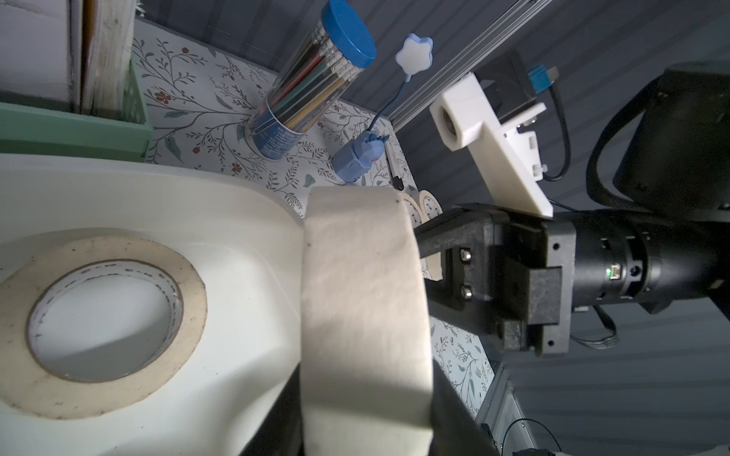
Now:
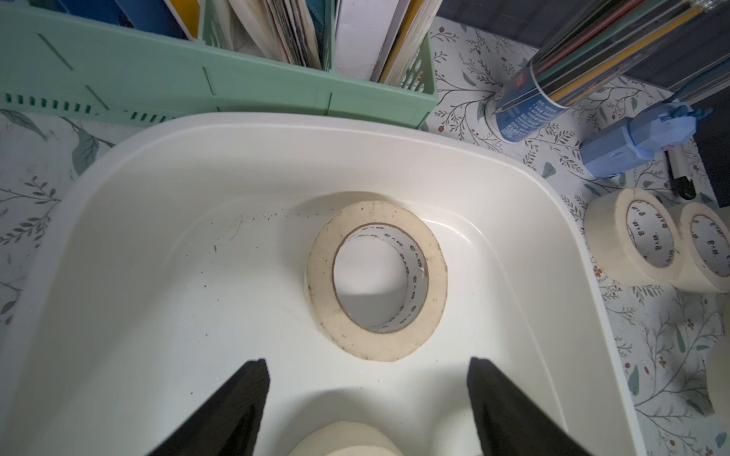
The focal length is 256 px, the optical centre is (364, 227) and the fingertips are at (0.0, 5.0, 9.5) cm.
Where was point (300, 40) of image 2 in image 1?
out of view
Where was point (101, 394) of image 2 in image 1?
out of view
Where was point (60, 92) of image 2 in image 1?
out of view
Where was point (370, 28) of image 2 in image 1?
[37, 48]
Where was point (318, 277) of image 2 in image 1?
[4, 350]
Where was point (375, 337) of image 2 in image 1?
[114, 384]
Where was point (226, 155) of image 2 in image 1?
out of view
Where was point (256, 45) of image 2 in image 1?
out of view
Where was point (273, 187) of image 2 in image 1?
out of view
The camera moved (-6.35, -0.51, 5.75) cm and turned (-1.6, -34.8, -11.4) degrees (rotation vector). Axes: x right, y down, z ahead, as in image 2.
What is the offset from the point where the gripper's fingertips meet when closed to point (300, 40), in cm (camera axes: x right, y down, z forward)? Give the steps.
Same point in image 1: out of view, so can't triangulate
Depth by eye ≈ 18.7 cm
Right of the camera ≈ -4.7 cm
Down from the camera ≈ -12.8 cm
Offset = (right, down, depth) - fingertips = (-4.7, -12.8, 18.7) - (0.0, 5.0, 9.5) = (-4.7, -17.8, 9.2) cm
Would closing now pinch that exact spot? no
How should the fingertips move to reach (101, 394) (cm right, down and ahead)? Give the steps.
Same point in image 1: out of view, so can't triangulate
Depth by eye ≈ 13.7 cm
Right of the camera ≈ -14.1 cm
Down from the camera ≈ 8.4 cm
Offset = (right, down, depth) - fingertips = (-14.1, 8.4, 13.7) - (0.0, 5.0, 9.5) = (-14.1, 3.4, 4.2) cm
Would closing now pinch that exact spot? no
